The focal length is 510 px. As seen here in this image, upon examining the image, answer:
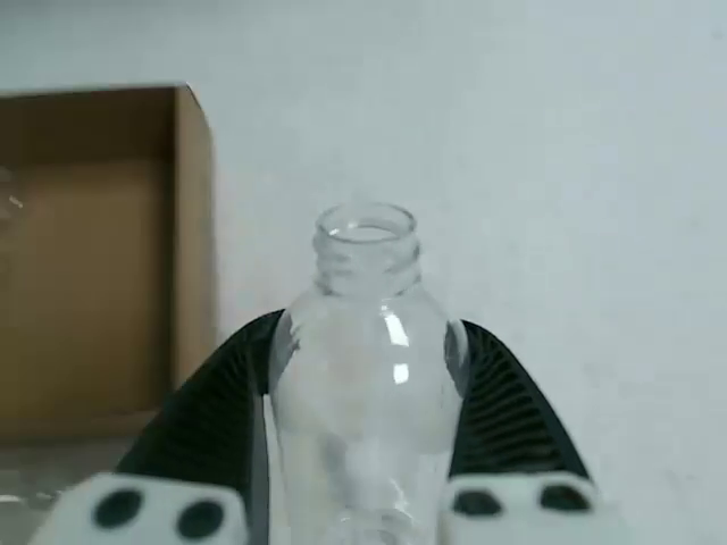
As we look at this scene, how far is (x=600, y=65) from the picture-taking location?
360 mm

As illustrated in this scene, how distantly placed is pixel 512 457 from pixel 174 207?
0.252 m

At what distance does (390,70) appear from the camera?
346mm

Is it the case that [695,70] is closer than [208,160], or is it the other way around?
[208,160]

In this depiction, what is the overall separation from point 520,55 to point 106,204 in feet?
0.938

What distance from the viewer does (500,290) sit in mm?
279

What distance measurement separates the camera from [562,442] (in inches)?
3.49

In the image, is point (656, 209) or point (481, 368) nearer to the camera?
point (481, 368)

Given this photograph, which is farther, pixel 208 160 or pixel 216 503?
pixel 208 160

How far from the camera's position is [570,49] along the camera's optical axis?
0.365 m

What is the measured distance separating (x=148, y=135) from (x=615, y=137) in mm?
281

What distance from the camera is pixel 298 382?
0.395 feet

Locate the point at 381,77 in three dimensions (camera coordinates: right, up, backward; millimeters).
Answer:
(4, 131, -343)

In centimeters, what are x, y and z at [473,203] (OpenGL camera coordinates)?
(5.8, 4.1, -30.4)

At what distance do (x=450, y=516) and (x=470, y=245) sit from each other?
0.228m

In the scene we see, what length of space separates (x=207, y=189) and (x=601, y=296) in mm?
222

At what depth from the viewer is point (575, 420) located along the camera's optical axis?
24.9 cm

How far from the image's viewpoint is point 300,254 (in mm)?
284

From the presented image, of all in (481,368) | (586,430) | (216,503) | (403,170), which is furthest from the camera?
(403,170)

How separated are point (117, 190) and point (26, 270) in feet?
0.204

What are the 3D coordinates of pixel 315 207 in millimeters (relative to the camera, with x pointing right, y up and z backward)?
(-35, 38, -298)

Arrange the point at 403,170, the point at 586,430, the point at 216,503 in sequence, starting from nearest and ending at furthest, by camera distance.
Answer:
the point at 216,503
the point at 586,430
the point at 403,170

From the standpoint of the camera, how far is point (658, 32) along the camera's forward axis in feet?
1.242
